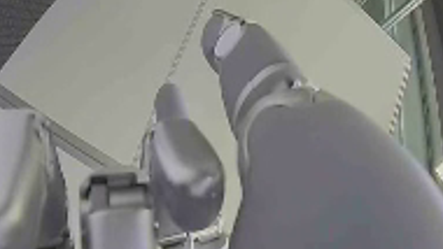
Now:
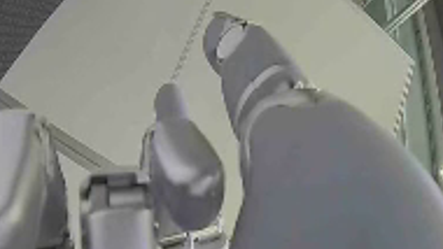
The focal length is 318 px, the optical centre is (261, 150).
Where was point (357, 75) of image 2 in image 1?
[354, 72]
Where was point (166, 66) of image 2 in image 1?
[163, 64]
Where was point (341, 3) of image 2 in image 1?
[339, 0]
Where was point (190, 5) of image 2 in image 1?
[187, 1]
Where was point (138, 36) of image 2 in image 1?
[136, 30]
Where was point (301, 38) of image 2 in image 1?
[299, 34]
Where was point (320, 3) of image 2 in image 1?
[317, 0]
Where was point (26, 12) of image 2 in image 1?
[24, 5]
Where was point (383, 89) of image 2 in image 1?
[380, 86]
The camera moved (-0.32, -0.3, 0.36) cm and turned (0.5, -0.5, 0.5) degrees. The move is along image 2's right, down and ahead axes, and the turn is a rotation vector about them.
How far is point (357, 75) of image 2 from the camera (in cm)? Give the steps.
Match in image 1: (354, 72)
Lens distortion: too large to triangulate
Depth by eye ~ 135.4 cm
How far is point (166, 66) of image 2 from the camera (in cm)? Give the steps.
Match in image 1: (163, 64)
Lens distortion: too large to triangulate
Depth by eye ~ 118.3 cm
